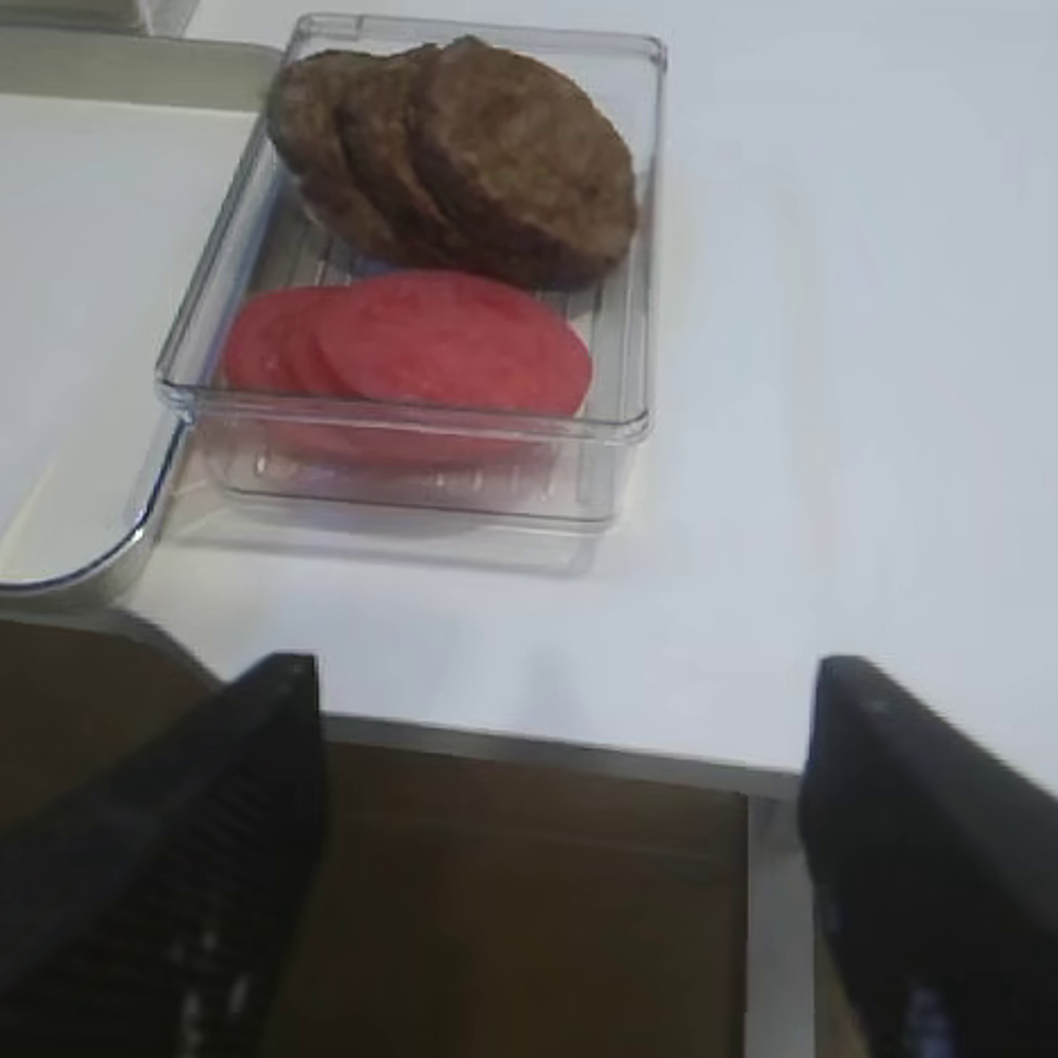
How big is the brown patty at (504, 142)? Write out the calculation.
Physical size: about 8.8 cm
Endpoints: (427, 66), (621, 259)
Apparent size = sqrt((621 - 427)^2 + (259 - 66)^2) = 274 px
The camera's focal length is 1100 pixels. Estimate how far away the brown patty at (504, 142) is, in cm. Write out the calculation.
Depth = focal length * physical size / apparent size = 1100 * 8.8 / 274 = 35.3 cm
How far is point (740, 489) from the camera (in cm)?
34.0
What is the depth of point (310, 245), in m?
0.367
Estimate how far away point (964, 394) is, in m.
0.368
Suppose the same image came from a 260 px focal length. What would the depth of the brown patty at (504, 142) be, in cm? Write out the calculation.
Depth = focal length * physical size / apparent size = 260 * 8.8 / 274 = 8.4 cm
